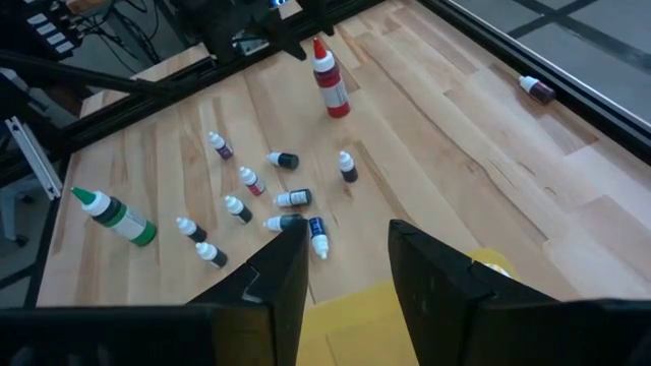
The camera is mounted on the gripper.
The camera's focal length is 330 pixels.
Along the direction of approach, how far does the red-topped bottle lie ahead of the tips? Tell me briefly. -> Close to 349 mm.
Before approaching the red-topped bottle, how far must I move horizontally and vertically to be lined up? Answer in a sentence. -> Shift it 7 mm left and 42 mm up.
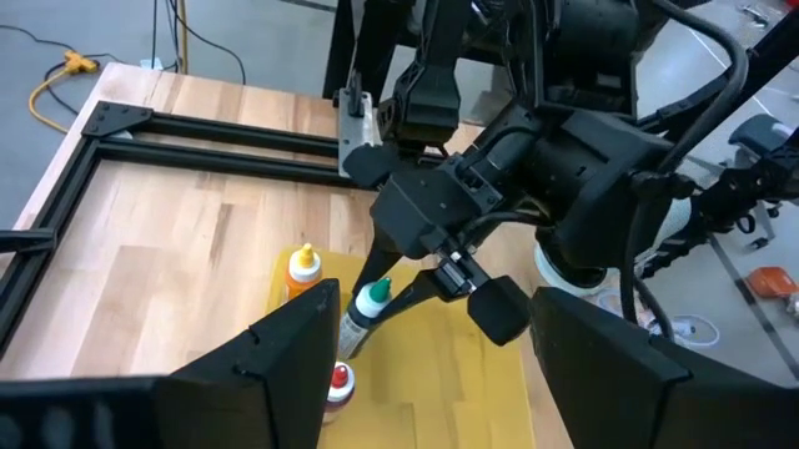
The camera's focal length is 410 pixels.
Along the direction of approach, how far does the bottle at (x=365, y=307) lie ahead of the tips? Tell me briefly. -> Close to 190 mm.
Before approaching the bottle at (x=365, y=307), how far must I move horizontally and vertically to be lined up? Answer in a sentence. -> Shift it 42 mm left and 117 mm down.
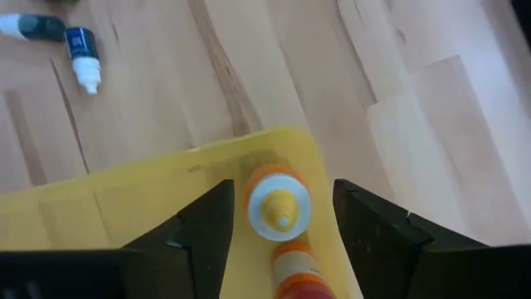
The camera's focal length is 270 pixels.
Along the direction of approach, how far does the yellow tray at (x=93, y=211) lie ahead of the tips? Tell me briefly. -> Close to 81 mm.
Before approaching the orange-capped food coloring bottle at (x=301, y=283), how far must I move horizontally and vertically to be lined up? Answer in a sentence. -> Shift it 8 mm right and 55 mm down.
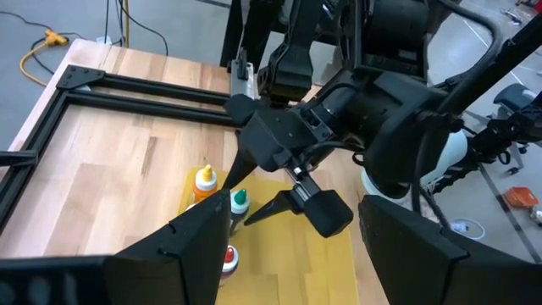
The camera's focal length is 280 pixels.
Along the direction of approach, how far does the bottle at (x=204, y=187) lie ahead of the tips? Tell me briefly. -> Close to 227 mm.
